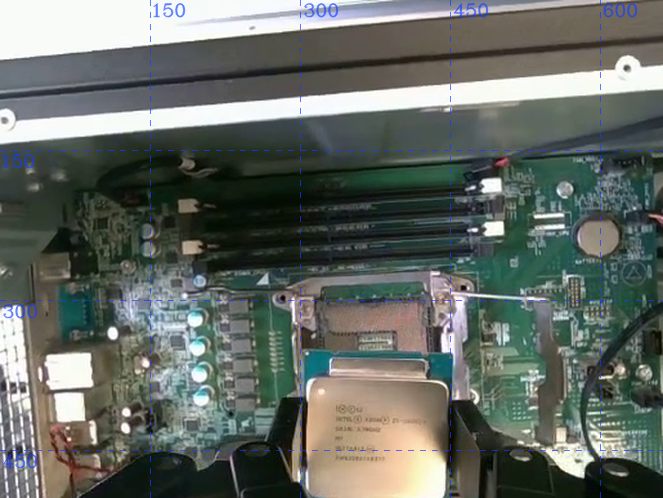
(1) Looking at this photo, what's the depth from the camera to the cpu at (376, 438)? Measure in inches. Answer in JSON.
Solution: {"answer_in": 5.4}
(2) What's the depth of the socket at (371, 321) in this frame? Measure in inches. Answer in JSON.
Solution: {"answer_in": 10.2}
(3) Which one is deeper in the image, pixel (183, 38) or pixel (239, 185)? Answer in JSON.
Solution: {"answer": "pixel (239, 185)"}
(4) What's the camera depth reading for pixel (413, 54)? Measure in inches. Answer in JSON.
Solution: {"answer_in": 4.3}
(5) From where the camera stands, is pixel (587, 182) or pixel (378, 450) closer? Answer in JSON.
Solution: {"answer": "pixel (378, 450)"}
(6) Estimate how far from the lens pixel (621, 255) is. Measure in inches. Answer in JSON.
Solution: {"answer_in": 10.0}
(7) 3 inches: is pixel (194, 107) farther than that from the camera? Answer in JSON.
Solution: {"answer": true}
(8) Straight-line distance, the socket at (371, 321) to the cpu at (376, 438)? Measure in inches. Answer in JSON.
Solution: {"answer_in": 4.9}
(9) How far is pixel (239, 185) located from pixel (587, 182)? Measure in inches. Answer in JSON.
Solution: {"answer_in": 7.1}
